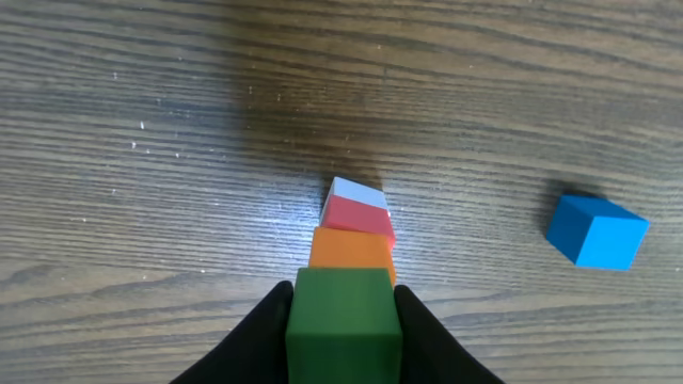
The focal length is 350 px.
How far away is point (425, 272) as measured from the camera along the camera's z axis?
0.19 metres

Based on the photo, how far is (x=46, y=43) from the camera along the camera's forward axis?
150 millimetres

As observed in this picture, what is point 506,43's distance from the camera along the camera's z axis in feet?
0.50

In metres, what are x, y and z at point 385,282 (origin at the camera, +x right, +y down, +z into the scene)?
(0.013, 0.024, 0.096)

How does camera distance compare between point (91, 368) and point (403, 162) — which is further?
point (91, 368)

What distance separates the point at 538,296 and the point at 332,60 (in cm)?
17.1

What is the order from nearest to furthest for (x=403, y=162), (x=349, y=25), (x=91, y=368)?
1. (x=349, y=25)
2. (x=403, y=162)
3. (x=91, y=368)

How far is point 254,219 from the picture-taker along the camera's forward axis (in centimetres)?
18.0

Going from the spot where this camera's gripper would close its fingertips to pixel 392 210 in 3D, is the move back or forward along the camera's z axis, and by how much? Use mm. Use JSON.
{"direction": "forward", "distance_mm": 80}

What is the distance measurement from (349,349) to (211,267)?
0.432ft

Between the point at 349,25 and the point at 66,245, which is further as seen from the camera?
the point at 66,245

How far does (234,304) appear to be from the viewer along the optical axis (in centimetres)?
19.9

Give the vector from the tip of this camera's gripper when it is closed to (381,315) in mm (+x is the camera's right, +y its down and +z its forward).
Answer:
(10, -2, -15)

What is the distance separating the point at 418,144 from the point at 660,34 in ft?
0.37

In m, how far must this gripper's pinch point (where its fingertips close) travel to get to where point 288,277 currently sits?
0.10

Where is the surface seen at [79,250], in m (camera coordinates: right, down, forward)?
(-0.139, 0.029, 0.186)

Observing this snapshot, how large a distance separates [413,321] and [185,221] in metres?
0.14

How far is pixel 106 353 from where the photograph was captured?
0.21m

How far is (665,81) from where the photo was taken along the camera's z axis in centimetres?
15.7

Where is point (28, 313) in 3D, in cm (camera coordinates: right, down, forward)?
(-17.9, 6.7, 20.0)

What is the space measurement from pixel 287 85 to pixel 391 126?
0.167 ft

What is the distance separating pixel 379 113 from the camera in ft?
0.53

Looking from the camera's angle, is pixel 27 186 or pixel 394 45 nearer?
pixel 394 45

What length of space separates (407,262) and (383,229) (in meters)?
0.07

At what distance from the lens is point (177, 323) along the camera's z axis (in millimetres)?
203

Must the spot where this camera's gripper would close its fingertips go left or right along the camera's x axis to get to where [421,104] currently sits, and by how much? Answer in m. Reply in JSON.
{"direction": "right", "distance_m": 0.037}

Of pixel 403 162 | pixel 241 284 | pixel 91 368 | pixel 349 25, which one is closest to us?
pixel 349 25
